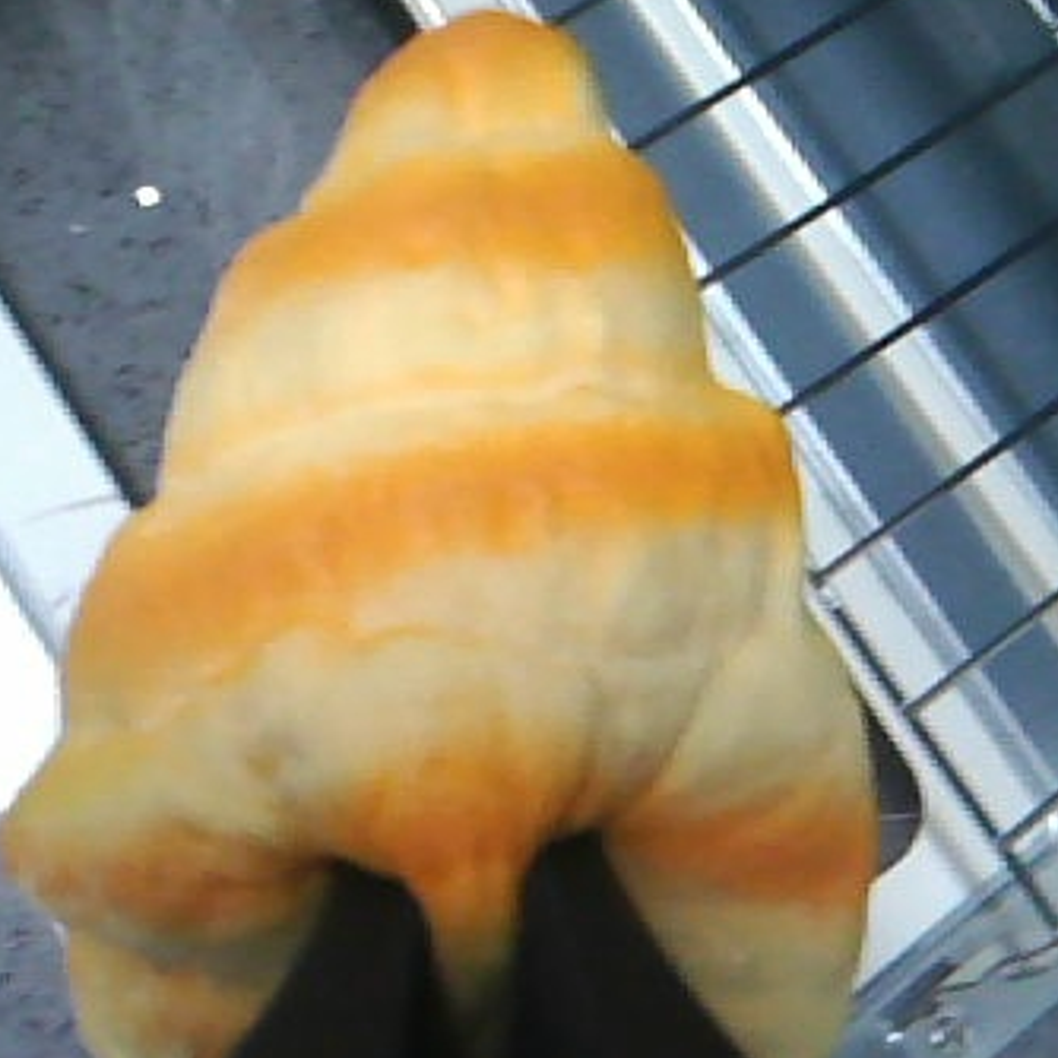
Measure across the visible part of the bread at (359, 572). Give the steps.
True size ≈ 5.5 cm
Edge pixels: (90, 588), (799, 546)
Size in pixels = sqrt((799 - 90)^2 + (588 - 546)^2) = 710 px
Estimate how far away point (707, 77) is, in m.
0.284
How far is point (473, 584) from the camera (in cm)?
10.7
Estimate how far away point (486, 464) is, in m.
0.111
